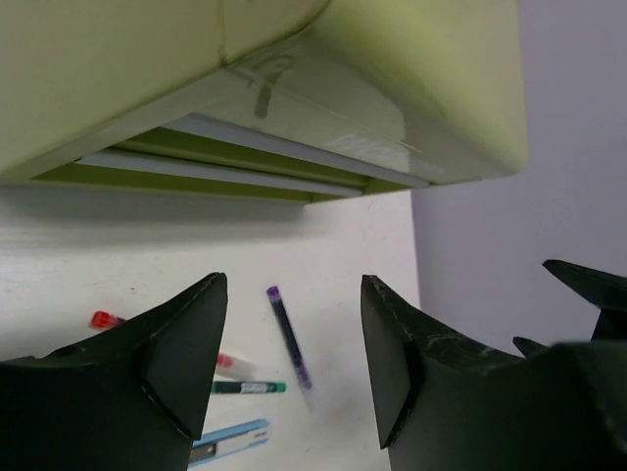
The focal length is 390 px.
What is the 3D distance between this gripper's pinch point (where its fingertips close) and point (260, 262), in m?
0.20

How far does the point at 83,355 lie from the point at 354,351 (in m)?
0.43

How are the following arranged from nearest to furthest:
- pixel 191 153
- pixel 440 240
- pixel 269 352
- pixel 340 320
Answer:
pixel 191 153
pixel 269 352
pixel 340 320
pixel 440 240

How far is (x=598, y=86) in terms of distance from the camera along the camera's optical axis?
54.9 cm

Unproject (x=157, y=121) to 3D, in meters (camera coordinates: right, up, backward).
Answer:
(-0.045, 0.036, -0.116)

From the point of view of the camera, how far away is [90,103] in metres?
0.12

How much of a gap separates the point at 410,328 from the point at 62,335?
20.2 centimetres

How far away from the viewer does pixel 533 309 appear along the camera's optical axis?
61.4 centimetres

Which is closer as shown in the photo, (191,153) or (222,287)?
(222,287)

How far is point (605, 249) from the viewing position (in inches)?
21.82

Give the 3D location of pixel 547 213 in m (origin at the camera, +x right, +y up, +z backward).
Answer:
(0.376, 0.040, -0.595)

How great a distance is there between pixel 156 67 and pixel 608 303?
0.33 meters

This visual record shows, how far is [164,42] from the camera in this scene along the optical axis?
9.7 cm

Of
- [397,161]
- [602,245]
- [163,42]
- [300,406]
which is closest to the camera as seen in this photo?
[163,42]

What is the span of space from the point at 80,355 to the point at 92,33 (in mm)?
100

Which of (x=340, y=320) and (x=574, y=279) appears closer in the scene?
(x=574, y=279)

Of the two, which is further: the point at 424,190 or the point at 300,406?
the point at 424,190

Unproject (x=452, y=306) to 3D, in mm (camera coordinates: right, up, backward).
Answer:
(262, -121, -689)

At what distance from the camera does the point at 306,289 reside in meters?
0.40

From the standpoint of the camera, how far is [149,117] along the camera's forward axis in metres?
0.11

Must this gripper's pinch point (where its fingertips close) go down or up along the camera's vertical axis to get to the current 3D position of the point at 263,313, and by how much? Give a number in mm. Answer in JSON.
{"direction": "down", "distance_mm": 49}

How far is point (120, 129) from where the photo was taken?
121 millimetres

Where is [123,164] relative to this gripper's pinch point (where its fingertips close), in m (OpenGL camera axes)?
(-0.077, 0.051, -0.024)

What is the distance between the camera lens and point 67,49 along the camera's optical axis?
0.13 metres

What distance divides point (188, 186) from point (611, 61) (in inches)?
24.45

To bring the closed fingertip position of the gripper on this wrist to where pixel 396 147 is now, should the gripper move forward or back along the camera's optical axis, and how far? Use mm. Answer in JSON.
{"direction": "forward", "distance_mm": 24}

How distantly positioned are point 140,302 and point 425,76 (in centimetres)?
21.8
